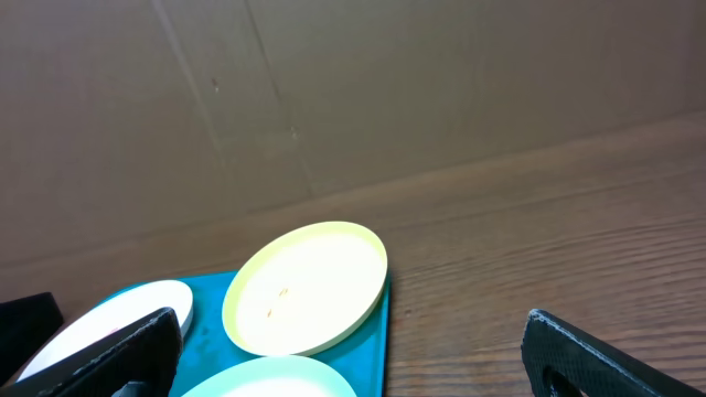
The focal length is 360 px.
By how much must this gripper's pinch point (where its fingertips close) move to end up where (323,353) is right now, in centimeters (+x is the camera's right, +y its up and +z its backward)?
(-2.3, -10.3, -22.0)

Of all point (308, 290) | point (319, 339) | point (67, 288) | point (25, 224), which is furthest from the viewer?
point (25, 224)

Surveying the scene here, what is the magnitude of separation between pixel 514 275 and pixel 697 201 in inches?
8.33

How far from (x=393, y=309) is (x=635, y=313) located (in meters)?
0.197

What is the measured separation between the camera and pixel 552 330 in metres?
0.081

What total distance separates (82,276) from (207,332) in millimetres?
404

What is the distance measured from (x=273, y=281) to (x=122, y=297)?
0.224 m

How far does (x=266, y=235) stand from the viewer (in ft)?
1.900

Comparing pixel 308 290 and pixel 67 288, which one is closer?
pixel 308 290

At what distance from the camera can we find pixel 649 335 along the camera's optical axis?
25.7cm

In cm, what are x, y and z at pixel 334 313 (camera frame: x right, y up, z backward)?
(-1.5, -11.6, -35.5)

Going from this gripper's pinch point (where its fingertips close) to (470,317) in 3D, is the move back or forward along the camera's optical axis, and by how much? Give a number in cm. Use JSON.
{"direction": "forward", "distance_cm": 22.3}

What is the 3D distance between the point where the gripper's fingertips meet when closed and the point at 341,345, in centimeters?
24.4

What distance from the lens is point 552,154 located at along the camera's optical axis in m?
0.548

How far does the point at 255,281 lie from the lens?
422 millimetres

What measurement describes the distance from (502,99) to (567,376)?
1.836ft

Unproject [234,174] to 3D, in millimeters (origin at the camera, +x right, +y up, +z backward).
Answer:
(-213, 41, -660)

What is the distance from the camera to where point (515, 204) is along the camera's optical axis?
45.7cm

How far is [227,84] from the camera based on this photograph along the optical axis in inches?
23.33

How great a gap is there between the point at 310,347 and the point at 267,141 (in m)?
0.408

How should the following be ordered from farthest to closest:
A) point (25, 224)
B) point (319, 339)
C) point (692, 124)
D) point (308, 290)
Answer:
point (25, 224), point (692, 124), point (308, 290), point (319, 339)

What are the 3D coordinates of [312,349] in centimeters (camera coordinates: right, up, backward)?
(-3.2, -13.1, -30.8)

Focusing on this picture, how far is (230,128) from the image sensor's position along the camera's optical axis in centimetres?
62.4

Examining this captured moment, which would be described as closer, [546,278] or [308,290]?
[546,278]

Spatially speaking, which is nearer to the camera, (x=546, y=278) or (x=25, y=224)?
(x=546, y=278)

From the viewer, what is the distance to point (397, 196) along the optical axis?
0.569 m

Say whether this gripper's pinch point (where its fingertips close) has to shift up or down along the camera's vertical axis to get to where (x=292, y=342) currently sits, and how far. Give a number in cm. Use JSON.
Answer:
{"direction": "down", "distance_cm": 10.3}
